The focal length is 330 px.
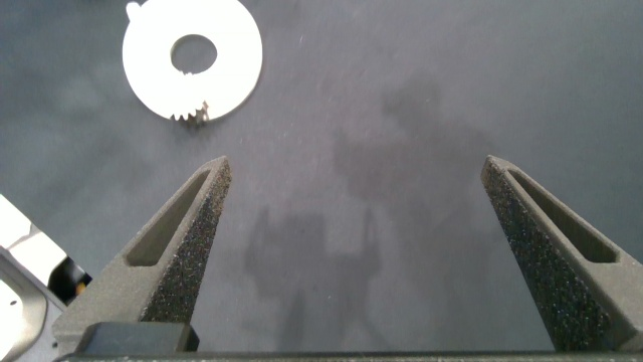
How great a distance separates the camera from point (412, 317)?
12.86 inches

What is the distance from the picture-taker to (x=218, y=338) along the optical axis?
1.036 feet

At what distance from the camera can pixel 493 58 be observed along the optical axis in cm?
35.4

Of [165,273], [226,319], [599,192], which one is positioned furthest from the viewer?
[599,192]

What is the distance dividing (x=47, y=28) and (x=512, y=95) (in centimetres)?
49.4

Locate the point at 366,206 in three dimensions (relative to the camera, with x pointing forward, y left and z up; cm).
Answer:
(33.4, -4.1, -2.6)

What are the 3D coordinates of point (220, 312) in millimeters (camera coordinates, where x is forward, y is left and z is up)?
(318, 103, -128)

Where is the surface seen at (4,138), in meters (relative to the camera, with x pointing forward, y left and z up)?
(0.323, 0.319, 0.043)

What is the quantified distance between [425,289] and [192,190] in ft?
0.95

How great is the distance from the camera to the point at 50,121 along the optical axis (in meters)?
0.33

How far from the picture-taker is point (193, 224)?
9.2cm

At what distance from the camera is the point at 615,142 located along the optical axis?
1.160ft

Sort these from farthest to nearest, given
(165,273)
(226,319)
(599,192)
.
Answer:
1. (599,192)
2. (226,319)
3. (165,273)

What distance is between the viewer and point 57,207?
12.56 inches

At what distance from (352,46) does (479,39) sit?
0.14 m

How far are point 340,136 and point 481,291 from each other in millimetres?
215

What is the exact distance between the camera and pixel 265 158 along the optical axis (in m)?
0.33

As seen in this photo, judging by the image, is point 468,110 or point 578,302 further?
point 468,110

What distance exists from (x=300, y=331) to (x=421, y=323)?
0.397 ft

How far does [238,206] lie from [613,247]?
29.4 centimetres

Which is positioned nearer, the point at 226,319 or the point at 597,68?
the point at 226,319

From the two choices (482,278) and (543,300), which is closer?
(543,300)

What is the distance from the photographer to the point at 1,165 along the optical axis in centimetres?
32.0
